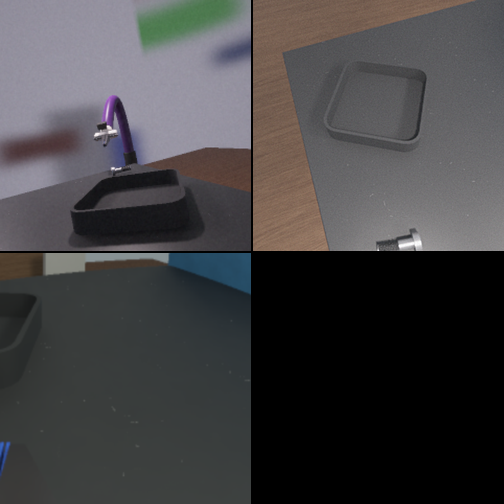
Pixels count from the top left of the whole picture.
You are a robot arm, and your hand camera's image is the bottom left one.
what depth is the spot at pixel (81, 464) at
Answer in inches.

Depth: 12.5 inches.

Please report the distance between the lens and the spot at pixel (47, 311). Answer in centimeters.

Depth: 65.8 centimeters.

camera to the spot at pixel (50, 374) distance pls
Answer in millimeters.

Somewhere near 452 millimeters.

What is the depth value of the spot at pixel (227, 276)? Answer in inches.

39.6 inches, roughly.

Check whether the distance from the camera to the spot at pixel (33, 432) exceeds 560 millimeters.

no

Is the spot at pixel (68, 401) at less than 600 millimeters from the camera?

yes

